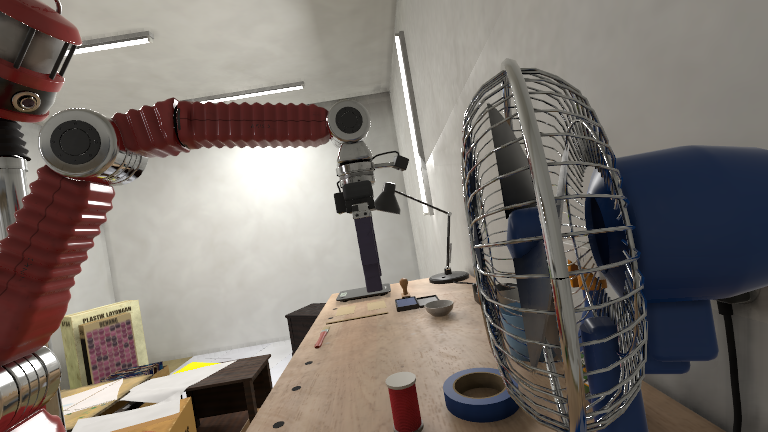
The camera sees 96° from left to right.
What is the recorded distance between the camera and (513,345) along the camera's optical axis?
64.9cm

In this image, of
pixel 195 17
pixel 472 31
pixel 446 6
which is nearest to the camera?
pixel 472 31

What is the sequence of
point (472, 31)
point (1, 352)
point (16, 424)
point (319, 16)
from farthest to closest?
point (319, 16) → point (472, 31) → point (16, 424) → point (1, 352)

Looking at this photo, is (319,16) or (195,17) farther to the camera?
(319,16)

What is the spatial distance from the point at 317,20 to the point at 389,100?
1.65m

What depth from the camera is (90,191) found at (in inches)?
20.80

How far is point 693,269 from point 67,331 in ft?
13.17

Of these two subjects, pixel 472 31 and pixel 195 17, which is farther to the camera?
pixel 195 17

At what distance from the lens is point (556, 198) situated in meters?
0.15

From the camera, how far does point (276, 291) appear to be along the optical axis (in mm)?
3910

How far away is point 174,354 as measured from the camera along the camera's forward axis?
3888 mm

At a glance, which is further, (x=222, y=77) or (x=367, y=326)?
(x=222, y=77)

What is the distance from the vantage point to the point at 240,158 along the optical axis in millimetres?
3918

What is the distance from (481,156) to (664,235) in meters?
0.94

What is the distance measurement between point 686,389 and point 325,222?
3639 millimetres

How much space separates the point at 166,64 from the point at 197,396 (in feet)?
7.91

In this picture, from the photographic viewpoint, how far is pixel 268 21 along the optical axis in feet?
7.58

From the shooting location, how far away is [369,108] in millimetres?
3944

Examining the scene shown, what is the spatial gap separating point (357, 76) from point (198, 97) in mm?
1526

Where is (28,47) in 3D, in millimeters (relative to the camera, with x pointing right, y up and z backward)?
(-652, 309, -636)

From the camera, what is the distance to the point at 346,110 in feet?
1.91

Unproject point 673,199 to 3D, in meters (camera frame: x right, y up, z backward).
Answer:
(0.167, 0.010, -0.200)

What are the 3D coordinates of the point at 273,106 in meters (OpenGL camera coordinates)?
(-0.183, 0.182, -0.574)
